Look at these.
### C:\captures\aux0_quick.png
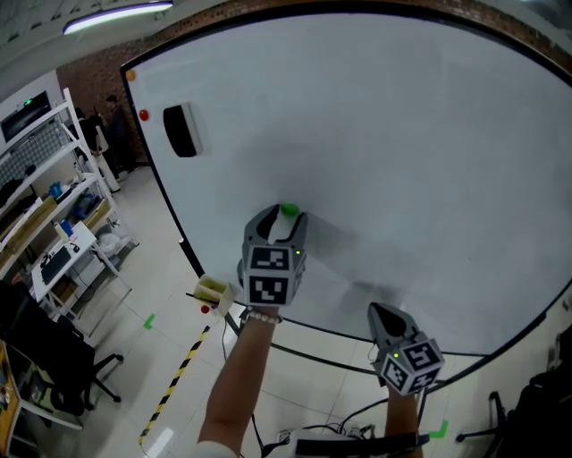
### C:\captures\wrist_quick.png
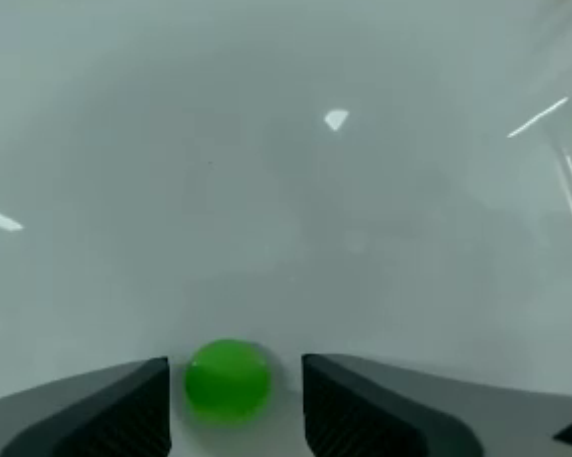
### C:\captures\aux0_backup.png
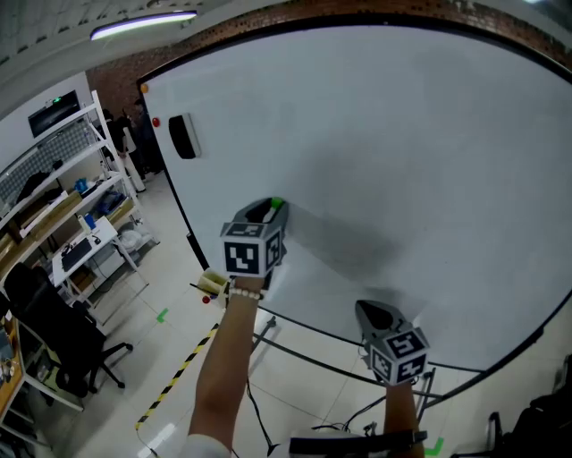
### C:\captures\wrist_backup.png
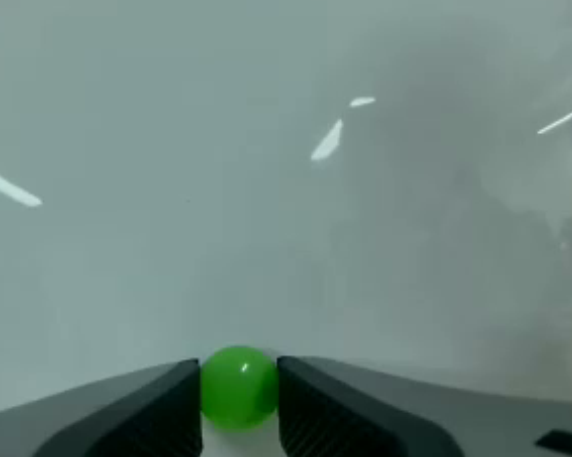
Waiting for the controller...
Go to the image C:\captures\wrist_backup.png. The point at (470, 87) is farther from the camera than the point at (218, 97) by 0.026 m.
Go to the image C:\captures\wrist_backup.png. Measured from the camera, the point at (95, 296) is 0.106 m away.
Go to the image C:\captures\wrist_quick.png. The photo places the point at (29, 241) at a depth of 0.100 m.
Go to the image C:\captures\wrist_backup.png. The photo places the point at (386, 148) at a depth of 0.138 m.
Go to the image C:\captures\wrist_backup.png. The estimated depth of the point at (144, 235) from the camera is 0.114 m.
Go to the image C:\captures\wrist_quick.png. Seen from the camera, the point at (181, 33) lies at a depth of 0.139 m.
